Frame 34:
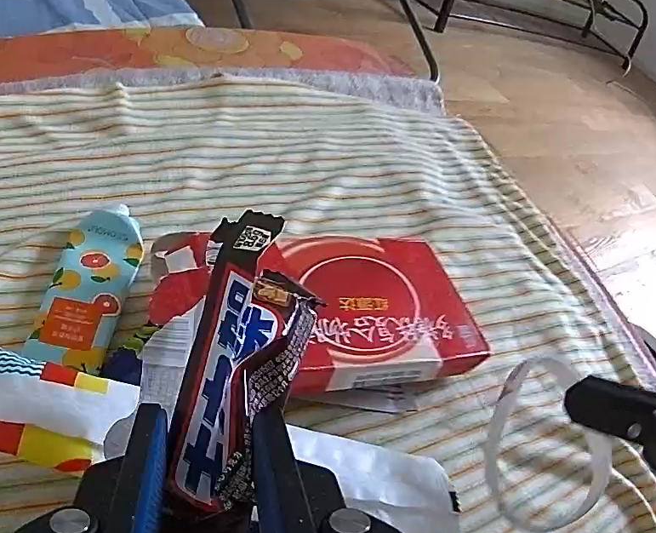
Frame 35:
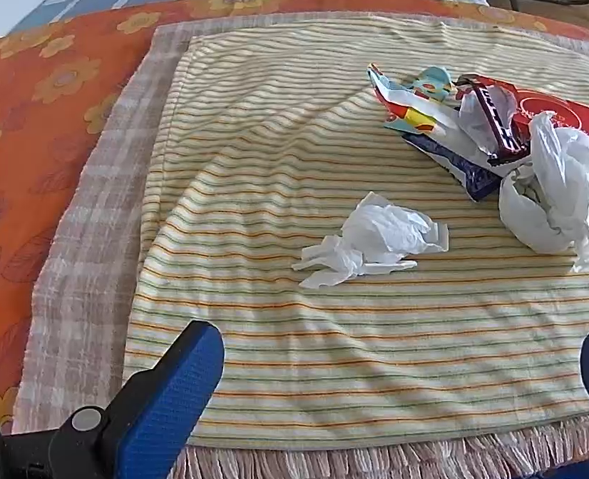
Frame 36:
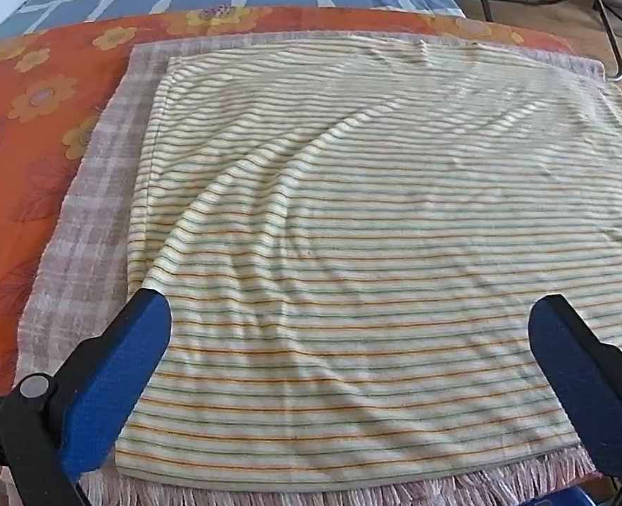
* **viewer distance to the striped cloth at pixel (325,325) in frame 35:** 26 centimetres
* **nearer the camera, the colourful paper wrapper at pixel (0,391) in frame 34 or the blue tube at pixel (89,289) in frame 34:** the colourful paper wrapper
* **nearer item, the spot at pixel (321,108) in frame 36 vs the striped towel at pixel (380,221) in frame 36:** the striped towel at pixel (380,221) in frame 36
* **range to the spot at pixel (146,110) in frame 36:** 41 centimetres
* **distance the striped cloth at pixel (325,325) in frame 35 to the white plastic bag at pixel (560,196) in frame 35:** 17 centimetres
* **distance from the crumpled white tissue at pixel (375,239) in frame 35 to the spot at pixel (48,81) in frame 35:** 50 centimetres
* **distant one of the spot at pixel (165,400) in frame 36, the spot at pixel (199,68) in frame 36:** the spot at pixel (199,68) in frame 36
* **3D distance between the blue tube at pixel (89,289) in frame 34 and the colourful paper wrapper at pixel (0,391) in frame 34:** 8 centimetres
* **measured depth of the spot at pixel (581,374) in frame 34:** 30 centimetres
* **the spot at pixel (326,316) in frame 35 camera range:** 26 centimetres
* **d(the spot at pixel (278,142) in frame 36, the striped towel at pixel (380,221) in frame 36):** 12 centimetres
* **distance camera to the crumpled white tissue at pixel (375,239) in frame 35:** 26 centimetres
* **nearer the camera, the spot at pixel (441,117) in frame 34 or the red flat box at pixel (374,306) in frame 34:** the red flat box at pixel (374,306) in frame 34
